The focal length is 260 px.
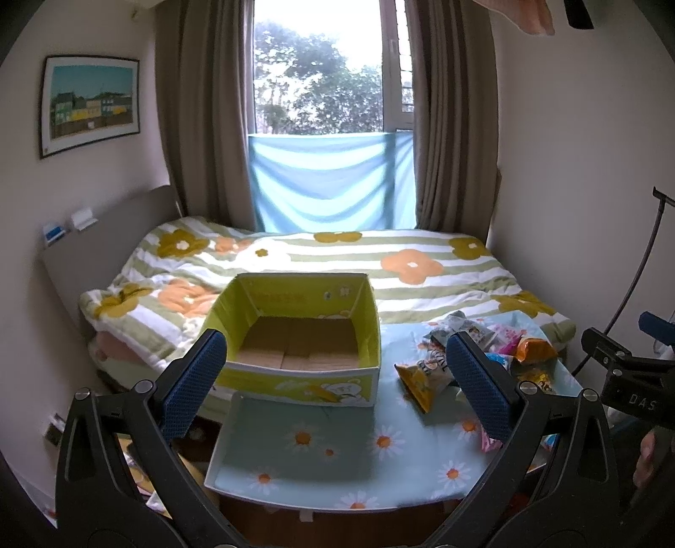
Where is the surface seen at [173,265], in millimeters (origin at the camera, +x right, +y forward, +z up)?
(-790, 1079, -32)

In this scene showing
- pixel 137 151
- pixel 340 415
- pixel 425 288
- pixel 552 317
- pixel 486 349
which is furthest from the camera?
pixel 137 151

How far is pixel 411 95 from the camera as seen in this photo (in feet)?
4.443

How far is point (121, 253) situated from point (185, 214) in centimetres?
61.2

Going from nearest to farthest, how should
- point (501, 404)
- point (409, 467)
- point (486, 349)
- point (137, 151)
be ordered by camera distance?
point (501, 404) → point (409, 467) → point (486, 349) → point (137, 151)

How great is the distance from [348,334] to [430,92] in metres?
1.369

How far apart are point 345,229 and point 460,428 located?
5.025ft

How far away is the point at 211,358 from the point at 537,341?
1.854ft

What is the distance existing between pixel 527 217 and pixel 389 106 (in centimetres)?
104.7

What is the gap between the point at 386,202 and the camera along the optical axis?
5.536 feet

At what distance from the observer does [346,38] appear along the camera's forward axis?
3.967 feet

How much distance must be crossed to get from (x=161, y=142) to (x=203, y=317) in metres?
1.208

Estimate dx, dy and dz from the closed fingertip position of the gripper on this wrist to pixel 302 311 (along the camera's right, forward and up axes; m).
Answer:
(-0.080, 0.463, -0.088)

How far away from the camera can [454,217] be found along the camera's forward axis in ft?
5.029

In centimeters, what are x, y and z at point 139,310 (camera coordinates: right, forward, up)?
(-71.6, 72.5, -18.7)

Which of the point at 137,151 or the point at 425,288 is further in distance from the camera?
the point at 137,151

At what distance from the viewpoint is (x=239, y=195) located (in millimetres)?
1569

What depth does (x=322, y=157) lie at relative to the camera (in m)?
1.566

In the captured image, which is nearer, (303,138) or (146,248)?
(146,248)

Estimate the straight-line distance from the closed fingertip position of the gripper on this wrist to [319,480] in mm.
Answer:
324

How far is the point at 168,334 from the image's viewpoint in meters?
0.721

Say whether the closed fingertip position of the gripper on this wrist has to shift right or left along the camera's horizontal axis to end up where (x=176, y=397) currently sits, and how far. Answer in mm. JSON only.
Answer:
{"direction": "left", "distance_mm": 56}

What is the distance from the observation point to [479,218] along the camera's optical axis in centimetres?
145.6

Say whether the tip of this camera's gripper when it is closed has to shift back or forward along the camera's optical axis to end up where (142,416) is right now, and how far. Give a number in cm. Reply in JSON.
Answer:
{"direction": "back", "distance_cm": 8.0}

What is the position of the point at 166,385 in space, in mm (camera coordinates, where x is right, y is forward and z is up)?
(-61, 70, -45)

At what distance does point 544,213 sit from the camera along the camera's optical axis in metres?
0.905

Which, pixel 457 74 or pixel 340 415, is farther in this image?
pixel 457 74
